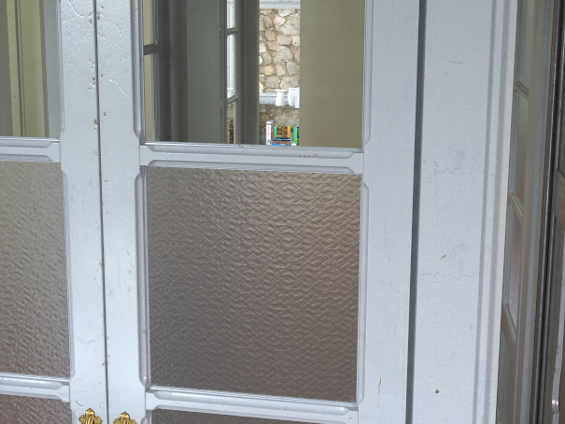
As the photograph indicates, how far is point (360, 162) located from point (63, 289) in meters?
0.56

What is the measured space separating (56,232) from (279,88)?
46cm

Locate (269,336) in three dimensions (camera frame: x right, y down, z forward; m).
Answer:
(-0.02, 0.21, 1.41)

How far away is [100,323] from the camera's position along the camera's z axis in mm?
1433

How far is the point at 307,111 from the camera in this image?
130cm

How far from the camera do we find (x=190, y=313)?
1419 millimetres

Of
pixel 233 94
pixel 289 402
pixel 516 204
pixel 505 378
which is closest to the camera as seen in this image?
pixel 233 94

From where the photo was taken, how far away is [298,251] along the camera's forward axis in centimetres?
136

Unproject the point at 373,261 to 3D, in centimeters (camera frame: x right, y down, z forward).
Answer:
(14, 8, 133)

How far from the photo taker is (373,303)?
1349mm

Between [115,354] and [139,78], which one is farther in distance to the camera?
[115,354]

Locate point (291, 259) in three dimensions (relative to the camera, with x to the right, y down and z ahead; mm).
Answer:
(15, 76, 1368)

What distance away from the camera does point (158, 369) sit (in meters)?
1.46

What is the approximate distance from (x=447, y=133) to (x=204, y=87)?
1.28 ft

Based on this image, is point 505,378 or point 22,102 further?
point 505,378

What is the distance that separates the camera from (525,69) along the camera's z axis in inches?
111

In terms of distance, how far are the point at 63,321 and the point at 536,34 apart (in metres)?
1.73

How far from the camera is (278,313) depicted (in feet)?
4.58

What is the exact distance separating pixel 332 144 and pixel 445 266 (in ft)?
0.85

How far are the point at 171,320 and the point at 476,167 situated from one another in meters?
0.57

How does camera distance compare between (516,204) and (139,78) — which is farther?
(516,204)

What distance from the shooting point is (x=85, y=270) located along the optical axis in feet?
4.63

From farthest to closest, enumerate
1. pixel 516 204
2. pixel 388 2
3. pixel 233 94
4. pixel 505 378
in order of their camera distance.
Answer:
pixel 505 378 → pixel 516 204 → pixel 233 94 → pixel 388 2
